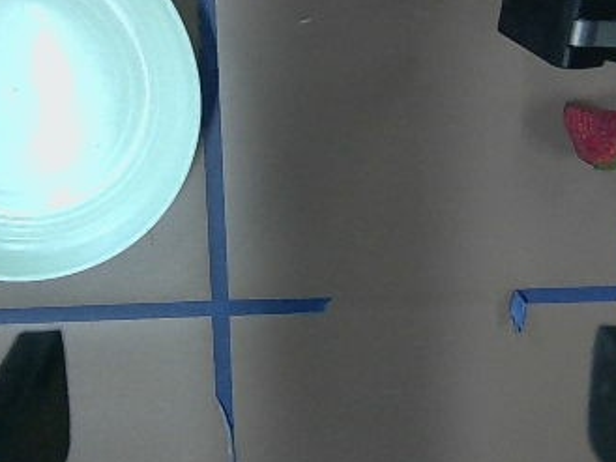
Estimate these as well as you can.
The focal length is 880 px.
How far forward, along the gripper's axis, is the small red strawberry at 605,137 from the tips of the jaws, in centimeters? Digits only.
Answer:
29.7
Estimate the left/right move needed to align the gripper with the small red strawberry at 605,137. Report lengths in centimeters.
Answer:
right: 15.7
